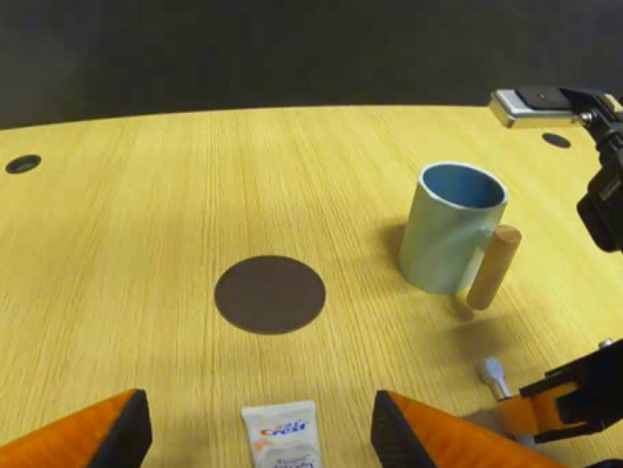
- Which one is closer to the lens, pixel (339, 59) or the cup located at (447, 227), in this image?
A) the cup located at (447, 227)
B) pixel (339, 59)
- A) the cup located at (447, 227)
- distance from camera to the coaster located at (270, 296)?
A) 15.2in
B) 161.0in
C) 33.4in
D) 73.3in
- A) 15.2in
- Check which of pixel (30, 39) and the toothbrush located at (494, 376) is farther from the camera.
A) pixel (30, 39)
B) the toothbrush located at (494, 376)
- A) pixel (30, 39)
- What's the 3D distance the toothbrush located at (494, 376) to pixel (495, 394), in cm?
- 1.7cm.
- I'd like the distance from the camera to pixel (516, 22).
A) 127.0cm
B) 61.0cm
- B) 61.0cm
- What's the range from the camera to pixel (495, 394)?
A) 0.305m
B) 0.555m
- A) 0.305m
